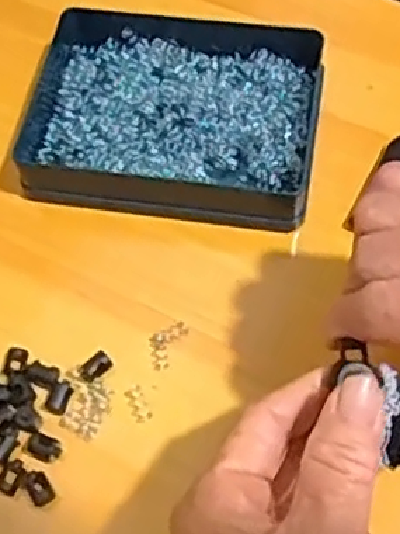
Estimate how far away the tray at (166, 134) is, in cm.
42.4
